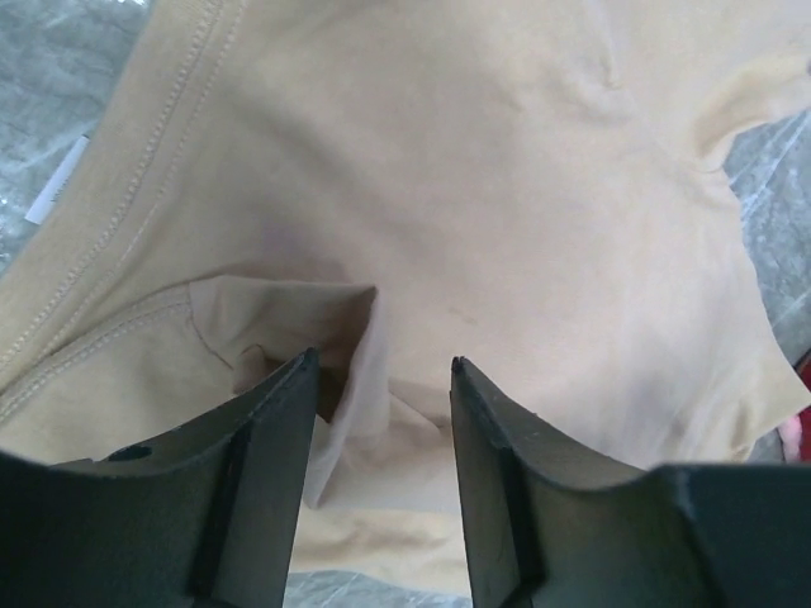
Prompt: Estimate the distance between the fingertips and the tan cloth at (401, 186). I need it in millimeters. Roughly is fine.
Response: Something like 87 millimeters.

